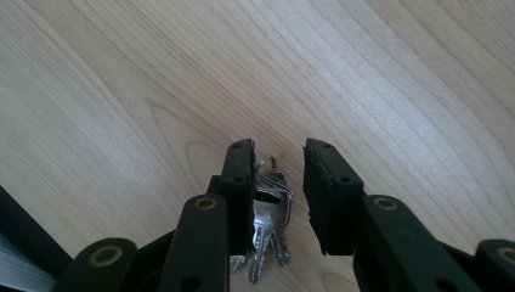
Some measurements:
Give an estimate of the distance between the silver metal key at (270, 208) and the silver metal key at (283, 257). 0.028 metres
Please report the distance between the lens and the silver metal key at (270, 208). 0.128 metres
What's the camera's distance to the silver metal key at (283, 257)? 0.135 metres
